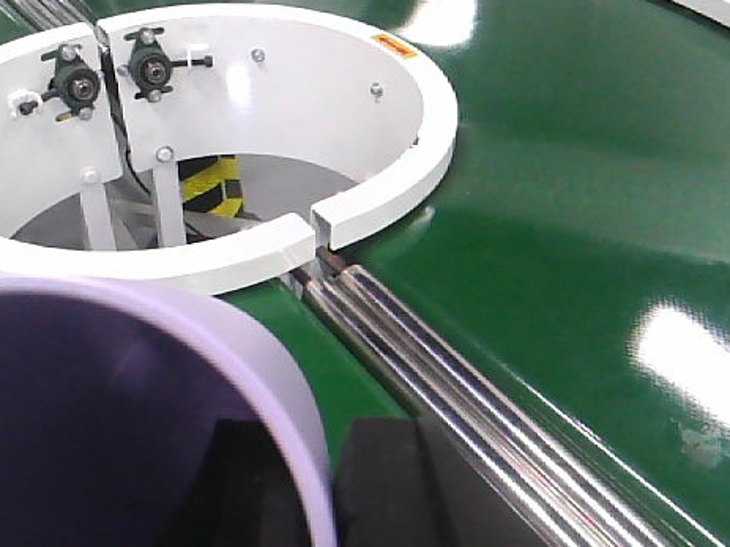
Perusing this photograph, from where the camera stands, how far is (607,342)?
67.4 cm

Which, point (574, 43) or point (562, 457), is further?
point (574, 43)

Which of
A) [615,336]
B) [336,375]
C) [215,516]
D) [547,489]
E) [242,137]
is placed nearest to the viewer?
[215,516]

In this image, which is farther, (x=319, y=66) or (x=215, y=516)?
(x=319, y=66)

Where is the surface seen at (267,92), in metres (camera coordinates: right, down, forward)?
(-0.146, -0.271, 1.150)

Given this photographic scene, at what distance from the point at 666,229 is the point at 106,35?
74.7cm

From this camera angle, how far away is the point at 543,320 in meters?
0.691

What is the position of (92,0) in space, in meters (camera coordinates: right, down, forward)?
(-0.430, -0.431, 1.206)

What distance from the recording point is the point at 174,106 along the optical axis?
1144mm

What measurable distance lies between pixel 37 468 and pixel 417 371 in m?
0.503

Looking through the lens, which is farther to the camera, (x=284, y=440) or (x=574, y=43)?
(x=574, y=43)

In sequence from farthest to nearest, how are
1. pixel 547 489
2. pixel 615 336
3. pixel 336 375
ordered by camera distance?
pixel 615 336, pixel 336 375, pixel 547 489

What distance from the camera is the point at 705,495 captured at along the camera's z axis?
564 mm

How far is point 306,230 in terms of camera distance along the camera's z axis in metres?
0.711

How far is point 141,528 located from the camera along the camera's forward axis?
16.8cm

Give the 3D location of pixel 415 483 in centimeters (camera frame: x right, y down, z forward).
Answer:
(0.6, 2.6, 9.9)

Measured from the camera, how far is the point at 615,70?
1.075 m

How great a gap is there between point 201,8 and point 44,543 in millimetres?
1057

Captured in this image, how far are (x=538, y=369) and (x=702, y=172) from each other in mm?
379

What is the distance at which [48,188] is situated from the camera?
1074 mm

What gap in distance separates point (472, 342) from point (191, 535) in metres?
0.589

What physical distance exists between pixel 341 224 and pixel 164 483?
55.9cm

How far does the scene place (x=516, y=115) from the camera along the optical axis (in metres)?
0.969
